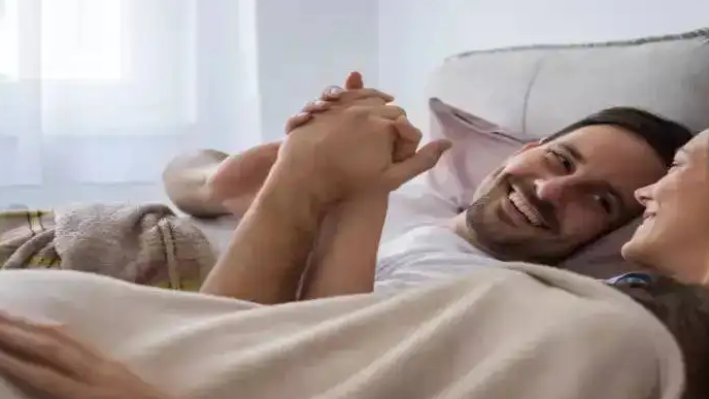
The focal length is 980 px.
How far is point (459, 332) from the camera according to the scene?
779 millimetres

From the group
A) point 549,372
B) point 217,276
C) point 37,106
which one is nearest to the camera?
point 549,372

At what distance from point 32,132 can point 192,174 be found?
0.90m

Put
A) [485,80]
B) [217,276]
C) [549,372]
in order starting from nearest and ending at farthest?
[549,372]
[217,276]
[485,80]

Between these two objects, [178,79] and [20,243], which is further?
[178,79]

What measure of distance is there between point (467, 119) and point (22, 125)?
1.26m

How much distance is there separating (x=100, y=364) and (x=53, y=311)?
10 centimetres

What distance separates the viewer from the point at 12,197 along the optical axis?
245cm

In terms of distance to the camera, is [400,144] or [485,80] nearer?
[400,144]

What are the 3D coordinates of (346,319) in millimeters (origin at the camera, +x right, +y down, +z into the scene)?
(-6, 98, 799)

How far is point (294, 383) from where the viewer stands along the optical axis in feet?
2.47

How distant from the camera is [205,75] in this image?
8.58 ft

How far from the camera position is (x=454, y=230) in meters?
1.47

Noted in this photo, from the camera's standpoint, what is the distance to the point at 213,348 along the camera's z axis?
2.57ft

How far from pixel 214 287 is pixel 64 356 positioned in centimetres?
48

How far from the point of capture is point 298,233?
1.24 meters

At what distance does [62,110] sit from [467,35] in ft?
3.38

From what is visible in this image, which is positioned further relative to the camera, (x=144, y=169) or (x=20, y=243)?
(x=144, y=169)

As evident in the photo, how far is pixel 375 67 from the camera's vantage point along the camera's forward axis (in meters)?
2.83

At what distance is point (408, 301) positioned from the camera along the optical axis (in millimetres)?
825

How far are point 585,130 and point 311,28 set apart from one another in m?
1.51

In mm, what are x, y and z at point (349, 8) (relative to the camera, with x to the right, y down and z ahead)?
(-13, -536, 2771)

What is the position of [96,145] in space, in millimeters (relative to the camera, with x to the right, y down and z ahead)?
(-669, -138, 2531)
